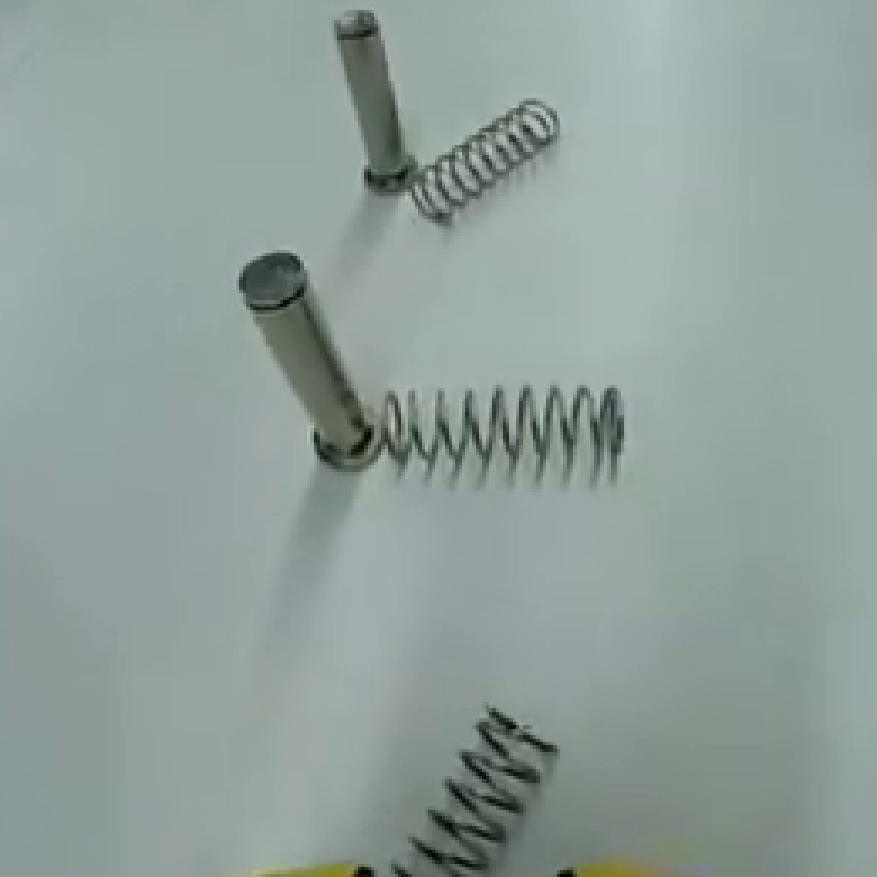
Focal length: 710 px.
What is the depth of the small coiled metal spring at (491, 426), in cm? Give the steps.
Physical size ≈ 5.5 cm
Endpoints: (382, 426), (622, 426)
Apparent size = 622 - 382 = 240 px
Distance from the camera = focal length · physical size / apparent size = 710 · 5.5 / 240 = 16.3 cm
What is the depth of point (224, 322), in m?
0.183
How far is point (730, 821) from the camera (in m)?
0.126
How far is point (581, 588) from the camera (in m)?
0.146
